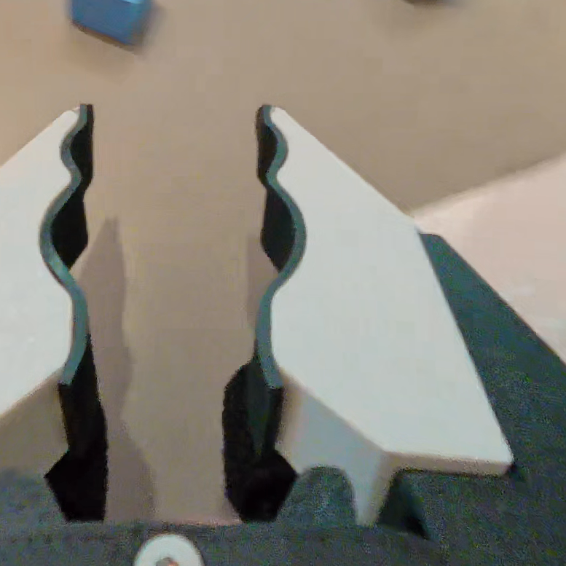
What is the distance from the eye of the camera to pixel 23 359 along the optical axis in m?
0.07

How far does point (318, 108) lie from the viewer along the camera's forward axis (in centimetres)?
22.6

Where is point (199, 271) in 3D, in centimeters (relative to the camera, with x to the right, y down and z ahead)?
(-2.9, -0.5, 19.5)

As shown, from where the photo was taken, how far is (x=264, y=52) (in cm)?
22.4

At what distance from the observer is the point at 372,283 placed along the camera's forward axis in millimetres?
89

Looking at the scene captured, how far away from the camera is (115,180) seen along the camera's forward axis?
192mm

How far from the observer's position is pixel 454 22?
0.26 metres

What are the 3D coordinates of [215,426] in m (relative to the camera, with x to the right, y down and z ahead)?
(-0.023, 0.041, 0.187)

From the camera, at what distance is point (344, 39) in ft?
0.78

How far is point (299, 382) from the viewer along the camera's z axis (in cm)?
7.5

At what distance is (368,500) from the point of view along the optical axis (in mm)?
74

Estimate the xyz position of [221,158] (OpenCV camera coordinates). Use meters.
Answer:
(-0.023, -0.046, 0.207)
